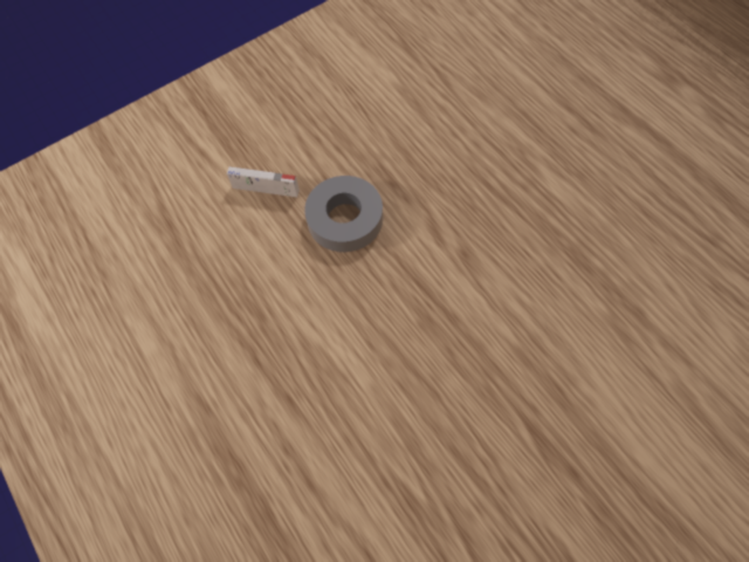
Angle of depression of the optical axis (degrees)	64 degrees
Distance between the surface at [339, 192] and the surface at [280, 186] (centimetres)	5.7 centimeters
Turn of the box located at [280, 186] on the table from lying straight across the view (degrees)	11 degrees
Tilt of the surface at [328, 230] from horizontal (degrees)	0 degrees
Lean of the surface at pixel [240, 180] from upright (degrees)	2 degrees
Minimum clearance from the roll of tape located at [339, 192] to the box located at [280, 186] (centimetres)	1.7 centimeters
